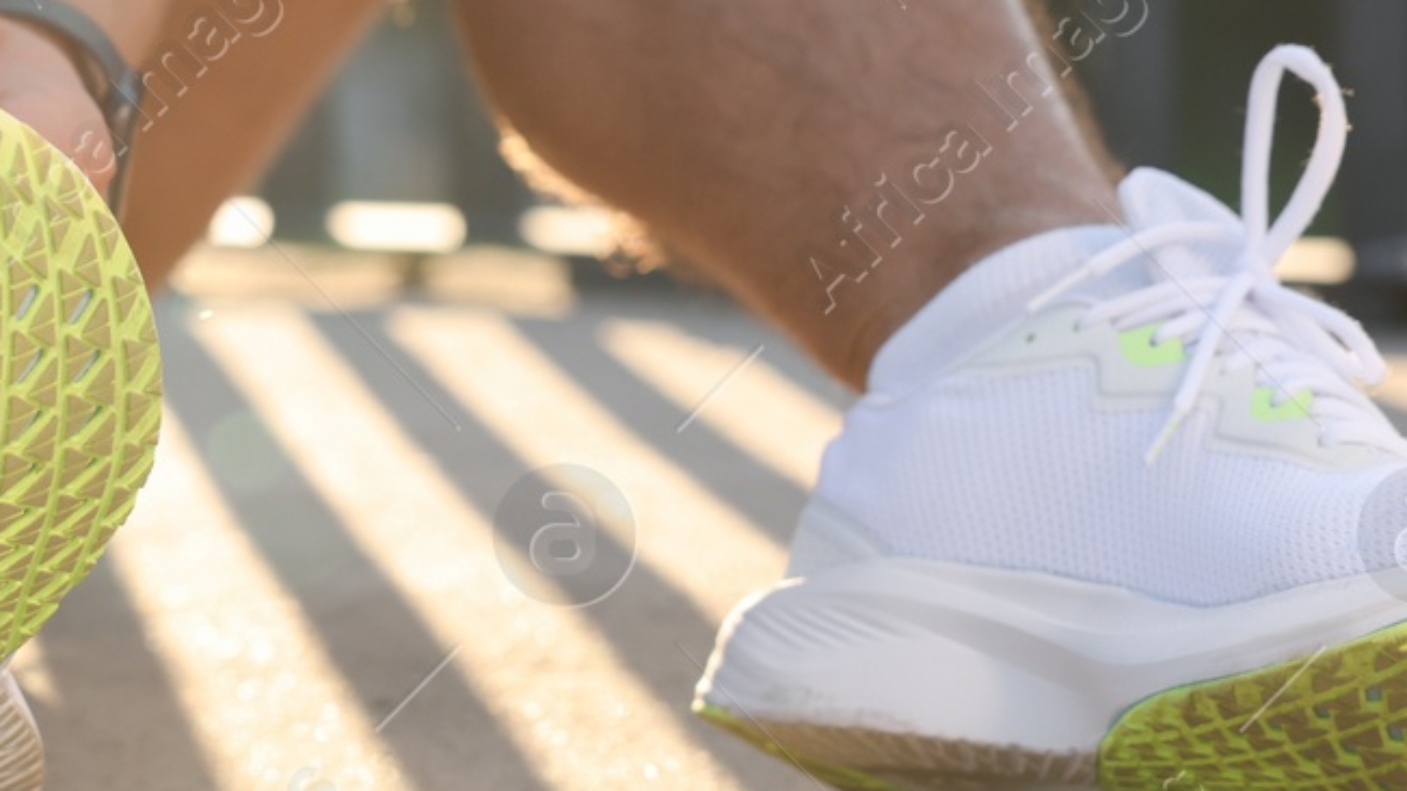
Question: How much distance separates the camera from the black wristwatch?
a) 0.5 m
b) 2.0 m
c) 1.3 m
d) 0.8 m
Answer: c) 1.3 m

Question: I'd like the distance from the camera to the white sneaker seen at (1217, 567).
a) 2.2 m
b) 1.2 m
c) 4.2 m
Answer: b) 1.2 m

